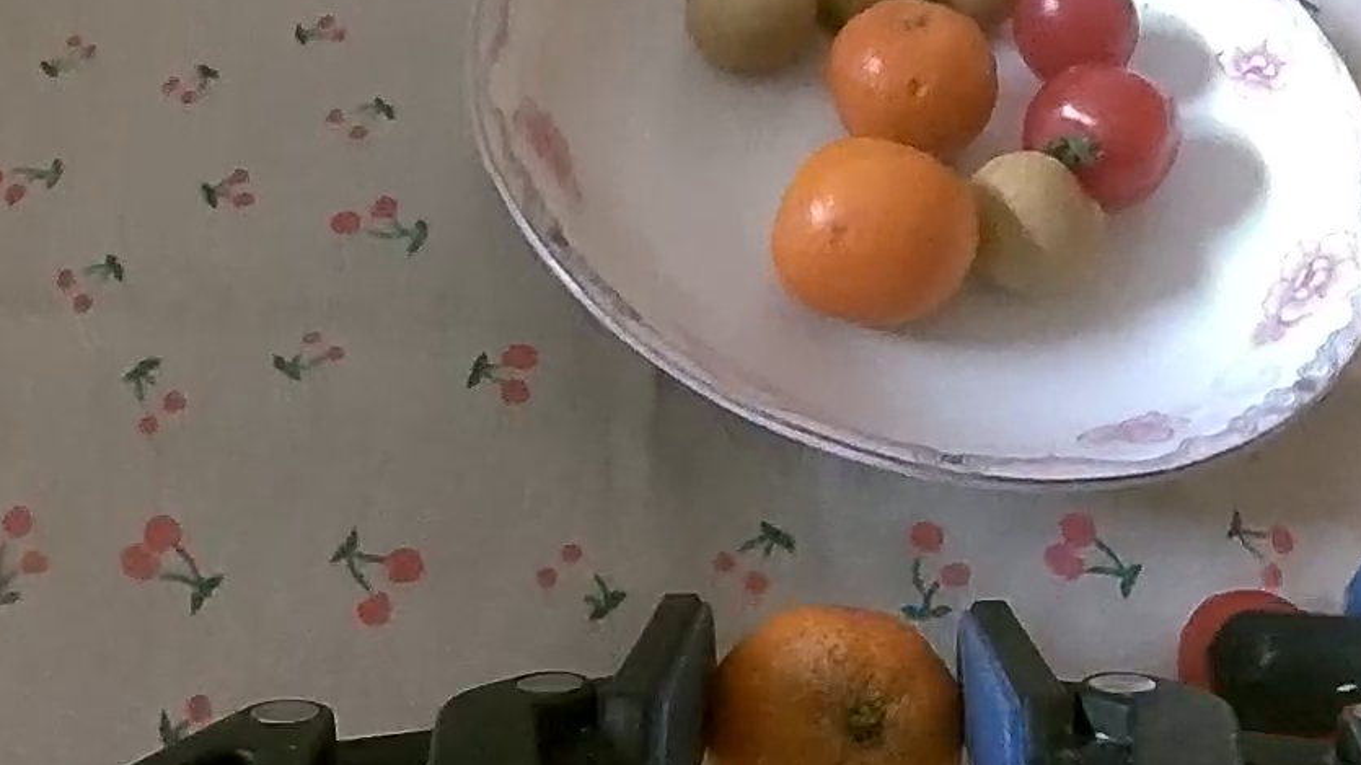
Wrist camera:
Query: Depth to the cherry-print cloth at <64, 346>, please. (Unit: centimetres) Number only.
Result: 19.0
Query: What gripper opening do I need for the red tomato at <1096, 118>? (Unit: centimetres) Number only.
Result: 2.9
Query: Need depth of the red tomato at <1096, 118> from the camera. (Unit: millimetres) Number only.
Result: 228
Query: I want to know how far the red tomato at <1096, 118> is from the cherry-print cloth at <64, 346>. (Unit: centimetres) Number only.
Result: 19.9
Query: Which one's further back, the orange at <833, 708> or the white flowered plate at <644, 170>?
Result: white flowered plate
